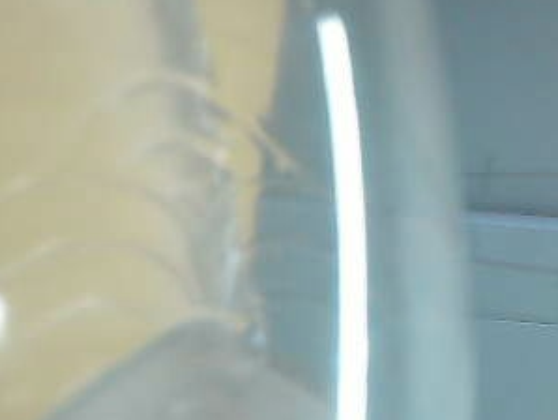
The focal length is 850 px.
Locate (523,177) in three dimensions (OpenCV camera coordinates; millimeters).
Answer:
(462, -61, 1639)

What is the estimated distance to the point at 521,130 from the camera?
65.13 inches

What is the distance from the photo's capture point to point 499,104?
1.674 m

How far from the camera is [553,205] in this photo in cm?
161.5

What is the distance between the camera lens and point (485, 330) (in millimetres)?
1612

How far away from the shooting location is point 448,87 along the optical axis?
1709 millimetres

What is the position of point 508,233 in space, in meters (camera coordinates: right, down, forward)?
(0.433, 0.045, 1.631)

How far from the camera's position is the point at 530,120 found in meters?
1.652

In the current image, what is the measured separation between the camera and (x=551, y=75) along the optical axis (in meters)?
1.653

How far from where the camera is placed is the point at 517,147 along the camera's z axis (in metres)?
1.652

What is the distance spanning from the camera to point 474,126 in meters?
1.681
